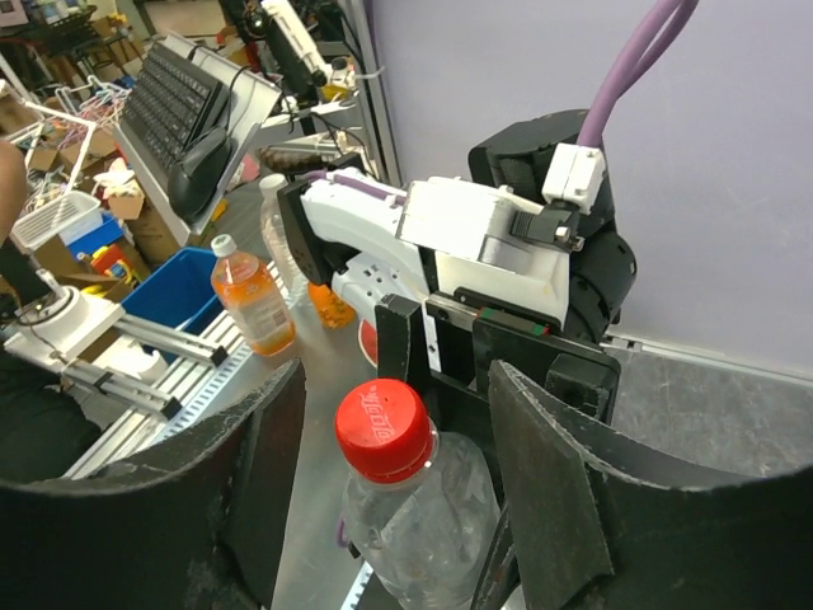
Query: Would light from a torch held at the bottle at pixel (x=419, y=505) have to travel right or left across the picture to reach the white cap at pixel (x=224, y=247)?
Result: Left
Query: If an outpainting tool extended the scene outward past the white cap at pixel (x=224, y=247), away from the bottle at pixel (x=419, y=505), which border would grow, left or right?
Result: Left
Query: Suppose a sound pulse were emitted from the camera. Which would it hit sooner, the white cap at pixel (x=224, y=247) or the red cap at pixel (x=382, y=425)?
Result: The red cap
Query: In a Cartesian frame with y pointing up over the image, would subtracting the y of the white cap at pixel (x=224, y=247) from the y of the red cap at pixel (x=382, y=425) give a positive or negative number?
Result: Negative
